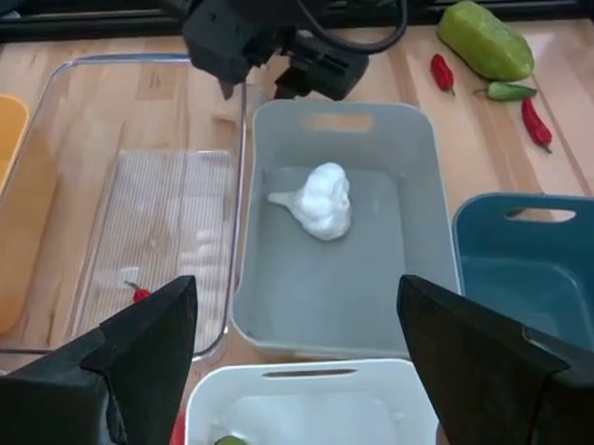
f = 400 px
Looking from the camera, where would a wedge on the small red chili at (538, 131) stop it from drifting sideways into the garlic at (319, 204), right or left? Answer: left
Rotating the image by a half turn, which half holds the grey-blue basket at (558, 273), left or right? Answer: left
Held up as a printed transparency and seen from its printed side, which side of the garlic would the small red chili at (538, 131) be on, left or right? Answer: right
